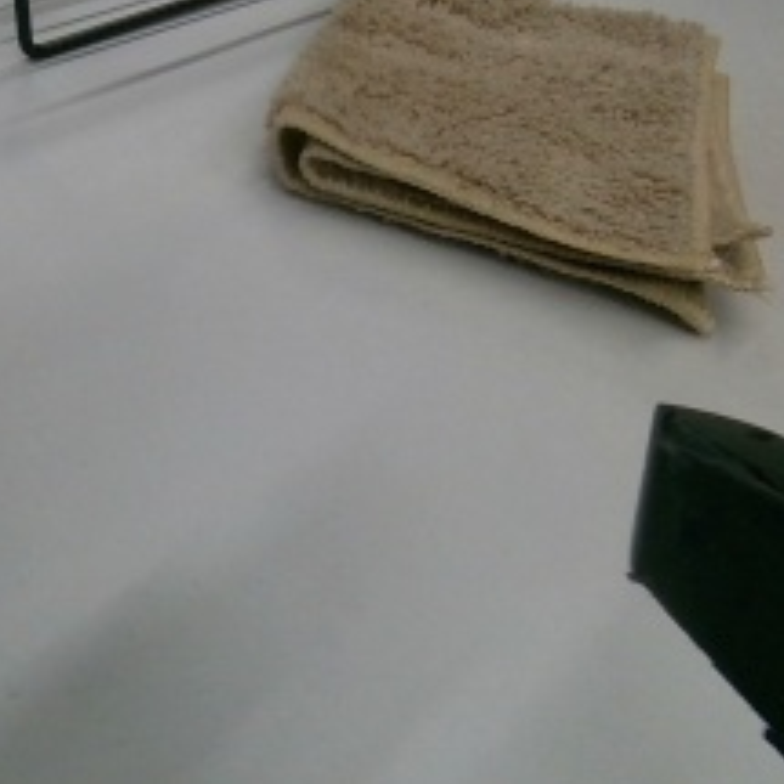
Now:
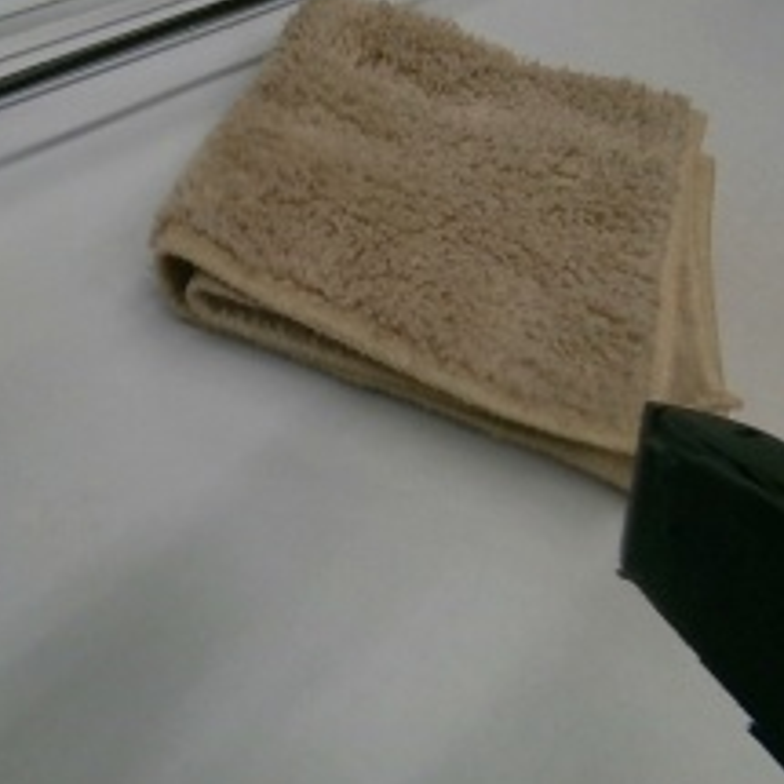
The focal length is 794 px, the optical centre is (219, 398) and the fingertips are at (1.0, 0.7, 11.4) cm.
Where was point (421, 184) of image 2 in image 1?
[484, 86]
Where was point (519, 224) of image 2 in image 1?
[569, 116]
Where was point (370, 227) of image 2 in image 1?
[446, 114]
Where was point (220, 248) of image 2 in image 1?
[327, 122]
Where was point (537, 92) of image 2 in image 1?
[572, 26]
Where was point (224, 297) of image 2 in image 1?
[332, 162]
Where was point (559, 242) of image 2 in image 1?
[603, 131]
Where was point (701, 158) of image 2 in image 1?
[717, 75]
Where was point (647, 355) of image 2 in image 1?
[687, 203]
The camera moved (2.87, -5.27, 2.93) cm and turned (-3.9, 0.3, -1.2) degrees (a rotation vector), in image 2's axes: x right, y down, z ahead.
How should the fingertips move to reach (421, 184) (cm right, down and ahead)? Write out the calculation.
Match in image 1: (484, 86)
Lens distortion: small
With the camera's turn undone = (484, 86) rotated by (3.9, -0.3, 1.2) degrees = (494, 28)
Parallax in y = 28 - 184 = -156 px
Pixels from centre = 28 - 398 = -370 px
Depth = (focal length * move down - pixels from centre * move ahead) / parallax = (794 * (-5.27) - (-370) * 2.93) / (-156) = (-4184.38 - (-1084.1)) / (-156) = -3100.28 / (-156) = 19.9 cm
Right of the camera = (x - centre x) * depth / focal length = (421 - 219) * 19.9 / 794 = 5.1 cm
Down from the camera = (y - centre y) * depth / focal length = (184 - 398) * 19.9 / 794 = -5.4 cm
Offset = (right, down, depth) - fingertips = (5.1, -5.4, 19.9) - (1.0, 0.7, 11.4) = (4.1, -6.1, 8.5) cm
Between the fingers? no
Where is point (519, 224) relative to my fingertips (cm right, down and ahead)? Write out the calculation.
Match in image 1: (569, 116)
Lens distortion: small
With the camera's turn undone = (569, 116) rotated by (3.9, -0.3, 1.2) degrees = (580, 62)
Parallax in y = 62 - 224 = -162 px
Pixels from centre = 62 - 398 = -336 px
Depth = (focal length * move down - pixels from centre * move ahead) / parallax = (794 * (-5.27) - (-336) * 2.93) / (-162) = (-4184.38 - (-984.48)) / (-162) = -3199.9 / (-162) = 19.8 cm
Right of the camera = (x - centre x) * depth / focal length = (519 - 219) * 19.8 / 794 = 7.5 cm
Down from the camera = (y - centre y) * depth / focal length = (224 - 398) * 19.8 / 794 = -4.3 cm
Offset = (right, down, depth) - fingertips = (7.5, -4.3, 19.8) - (1.0, 0.7, 11.4) = (6.5, -5.0, 8.4) cm
Between the fingers? no
